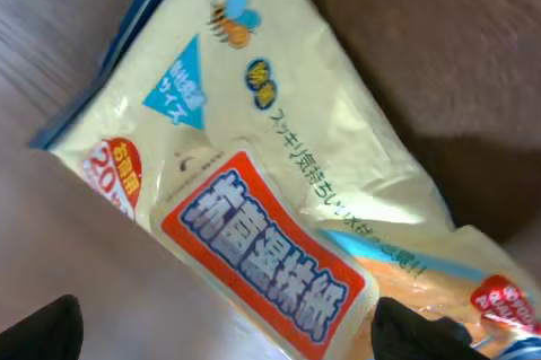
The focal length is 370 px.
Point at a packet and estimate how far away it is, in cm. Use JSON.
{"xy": [232, 141], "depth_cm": 14.2}
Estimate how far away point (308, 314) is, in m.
0.15
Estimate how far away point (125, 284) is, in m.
0.24
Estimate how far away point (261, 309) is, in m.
0.14
